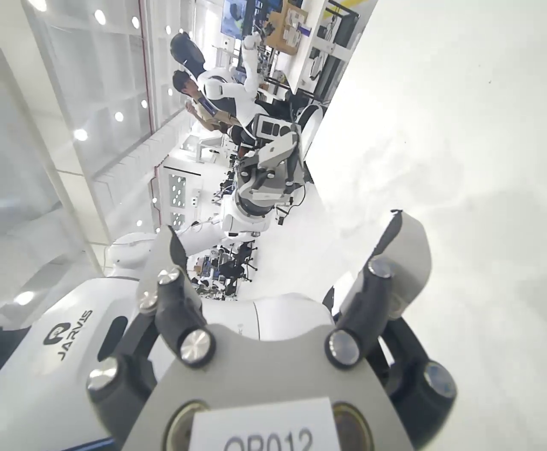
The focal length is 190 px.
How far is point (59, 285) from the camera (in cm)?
441.9
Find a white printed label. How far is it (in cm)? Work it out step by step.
Pixel: (295, 425)
Edge pixels: (193, 424), (334, 424)
Span in pixels = 334 - 193 = 141 px
Physical span ≈ 3.3 cm
Depth = focal length × physical span / span in pixels = 190 × 3.3 / 141 = 4.4 cm
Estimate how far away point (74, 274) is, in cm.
472.8
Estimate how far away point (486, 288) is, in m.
0.16
